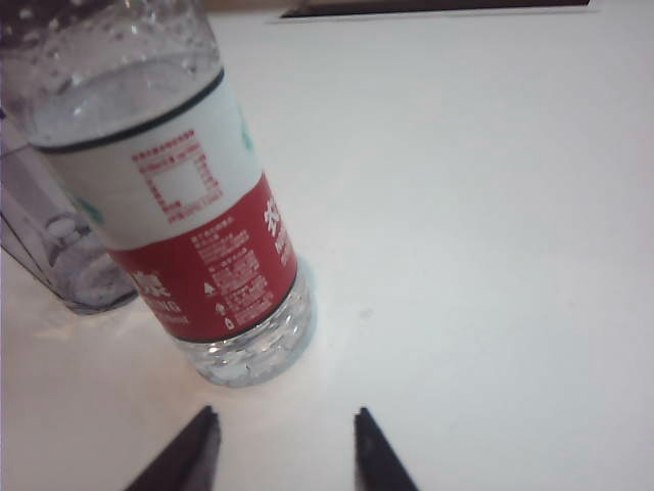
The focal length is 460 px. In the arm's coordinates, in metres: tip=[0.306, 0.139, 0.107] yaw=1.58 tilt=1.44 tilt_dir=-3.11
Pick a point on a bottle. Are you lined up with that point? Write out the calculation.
Bottle: pixel (130, 112)
Spot straight below the gripper: below the image
Error right in the image ≈ -0.037 m
Error up in the image ≈ 0.063 m
Image right, in the arm's axes = (cos(yaw), sin(yaw)) = (cos(1.58), sin(1.58)) = (-0.009, 1.000)
Image up, in the arm's axes = (-sin(yaw), cos(yaw)) = (-1.000, -0.009)
Move = error right · image right + error up · image up = -0.037 · (-0.009, 1.000) + 0.063 · (-1.000, -0.009) = (-0.063, -0.038) m
Target = tip + move = (0.306, 0.139) + (-0.063, -0.038) = (0.243, 0.101) m
Distance to move = √((-0.063)² + (-0.038)²) = 0.074 m
Lined up (within 0.02 m)? 0.074 ≥ 0.02, so no
